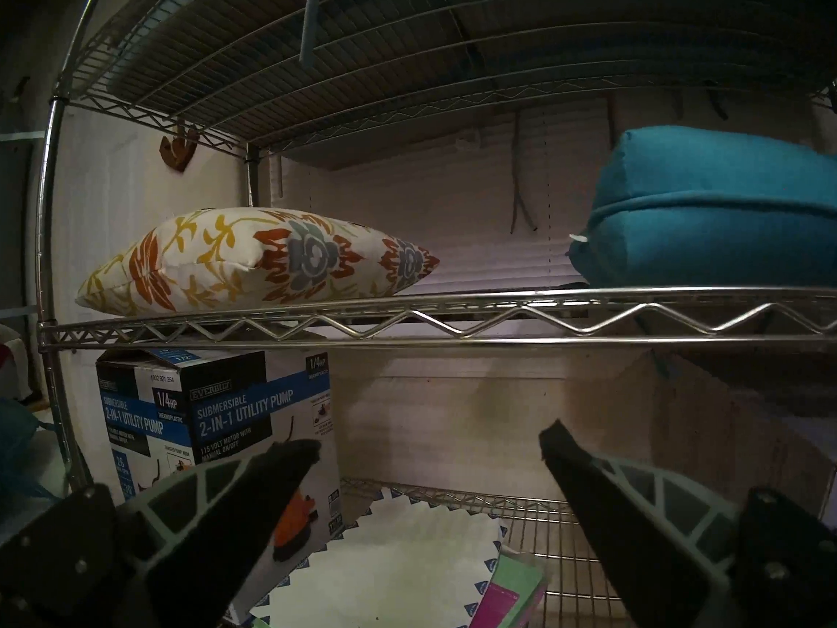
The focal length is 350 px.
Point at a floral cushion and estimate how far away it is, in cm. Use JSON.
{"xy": [207, 259], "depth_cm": 27.5}
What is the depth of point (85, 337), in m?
0.324
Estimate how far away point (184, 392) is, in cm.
32.6
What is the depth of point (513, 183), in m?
0.705
